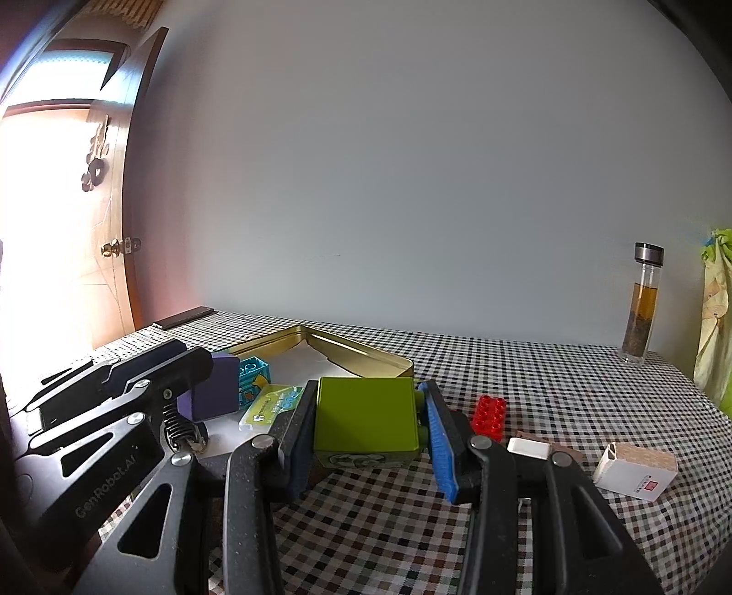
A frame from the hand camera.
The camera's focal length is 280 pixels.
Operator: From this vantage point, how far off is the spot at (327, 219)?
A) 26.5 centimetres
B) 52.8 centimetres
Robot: B
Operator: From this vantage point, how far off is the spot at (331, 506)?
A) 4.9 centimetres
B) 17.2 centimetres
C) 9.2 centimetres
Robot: B
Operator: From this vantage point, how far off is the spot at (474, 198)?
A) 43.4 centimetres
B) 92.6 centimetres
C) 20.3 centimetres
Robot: A
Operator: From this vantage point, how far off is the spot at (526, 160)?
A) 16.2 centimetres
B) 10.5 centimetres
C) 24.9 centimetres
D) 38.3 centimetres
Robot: D
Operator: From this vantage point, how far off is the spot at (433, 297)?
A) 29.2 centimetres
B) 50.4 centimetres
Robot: B
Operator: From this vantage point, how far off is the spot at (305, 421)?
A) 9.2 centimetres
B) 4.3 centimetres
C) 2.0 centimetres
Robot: A
